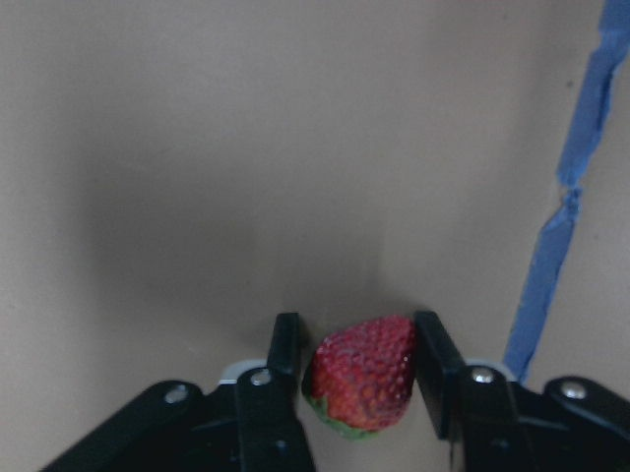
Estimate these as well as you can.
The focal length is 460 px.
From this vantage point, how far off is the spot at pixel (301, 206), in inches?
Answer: 5 in
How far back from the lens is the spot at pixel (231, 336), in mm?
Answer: 155 mm
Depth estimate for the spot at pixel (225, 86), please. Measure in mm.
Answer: 128 mm
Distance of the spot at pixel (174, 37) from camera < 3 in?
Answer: No
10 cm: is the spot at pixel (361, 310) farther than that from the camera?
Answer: Yes
